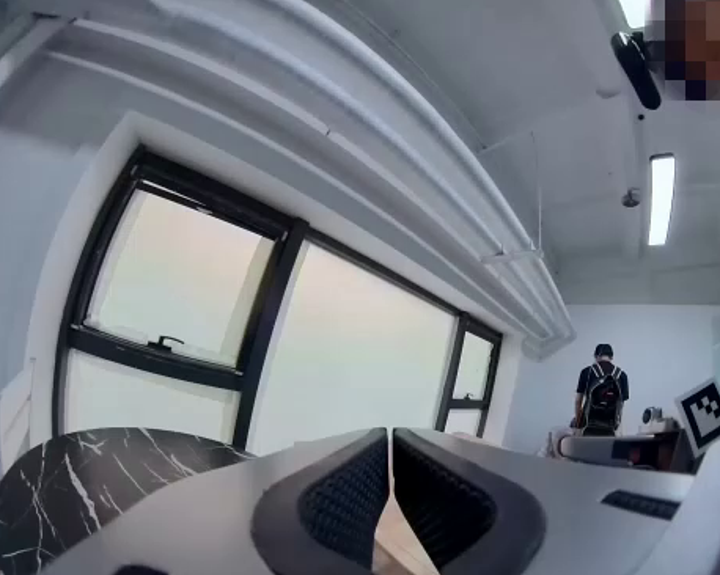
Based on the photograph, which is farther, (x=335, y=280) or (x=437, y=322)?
(x=437, y=322)

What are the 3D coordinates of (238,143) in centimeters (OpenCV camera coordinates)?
(-51.4, -60.1, 88.5)

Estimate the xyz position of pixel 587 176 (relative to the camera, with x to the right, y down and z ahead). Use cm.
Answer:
(211.6, -114.2, 159.0)

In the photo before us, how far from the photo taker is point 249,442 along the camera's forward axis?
1.03 meters

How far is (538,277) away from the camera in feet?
4.84

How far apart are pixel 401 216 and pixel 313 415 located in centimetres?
128.9

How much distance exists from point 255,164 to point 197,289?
0.64 m

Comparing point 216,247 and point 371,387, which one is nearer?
point 216,247

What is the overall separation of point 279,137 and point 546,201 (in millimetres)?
2684

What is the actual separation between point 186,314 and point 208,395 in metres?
0.40

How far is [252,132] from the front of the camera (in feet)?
2.99

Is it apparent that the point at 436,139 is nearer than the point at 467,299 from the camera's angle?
Yes

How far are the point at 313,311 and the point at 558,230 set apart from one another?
10.247ft

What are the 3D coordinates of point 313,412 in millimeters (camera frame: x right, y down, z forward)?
(-291, 737, 1300)

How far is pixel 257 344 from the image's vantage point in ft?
3.59

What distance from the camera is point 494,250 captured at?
4.506 ft

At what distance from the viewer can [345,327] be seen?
58.57 inches

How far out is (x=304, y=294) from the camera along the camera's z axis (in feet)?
4.48

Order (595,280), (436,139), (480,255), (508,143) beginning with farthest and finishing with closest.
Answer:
(595,280) > (508,143) > (480,255) > (436,139)

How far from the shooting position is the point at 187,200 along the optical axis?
39.42 inches

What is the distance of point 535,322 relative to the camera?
2.42 metres

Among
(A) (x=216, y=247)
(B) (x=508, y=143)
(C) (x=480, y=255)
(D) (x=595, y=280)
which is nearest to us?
(A) (x=216, y=247)

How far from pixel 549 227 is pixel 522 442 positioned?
2886 mm
